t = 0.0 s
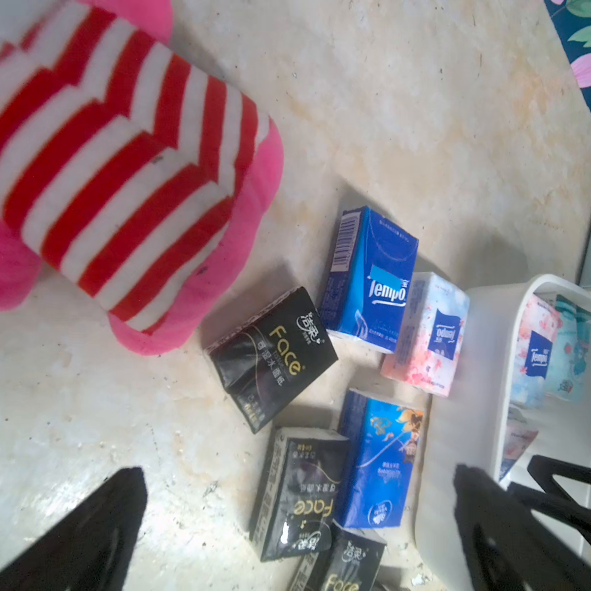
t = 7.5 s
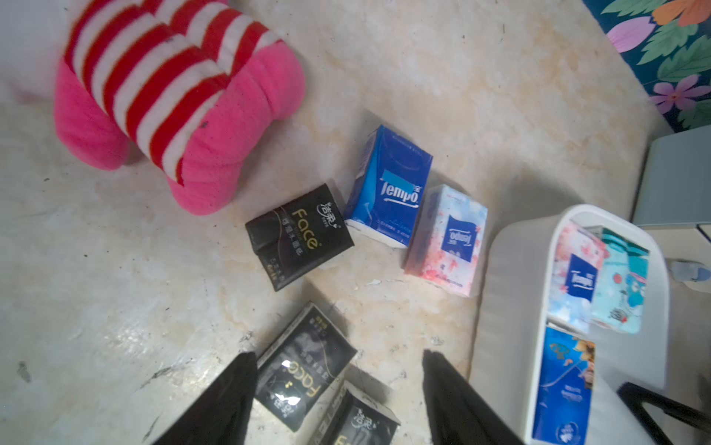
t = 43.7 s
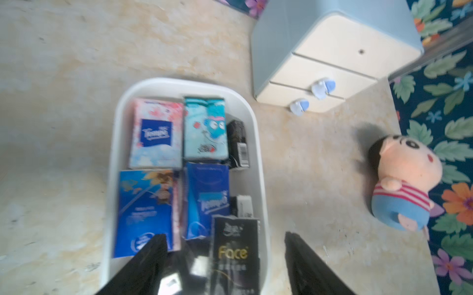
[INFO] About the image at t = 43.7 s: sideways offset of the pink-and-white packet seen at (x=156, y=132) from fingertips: Left 7.9 cm
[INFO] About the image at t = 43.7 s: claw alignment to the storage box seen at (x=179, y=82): Left 6.0 cm, up 6.4 cm
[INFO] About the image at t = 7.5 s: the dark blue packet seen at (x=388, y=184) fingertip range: 12.1 cm
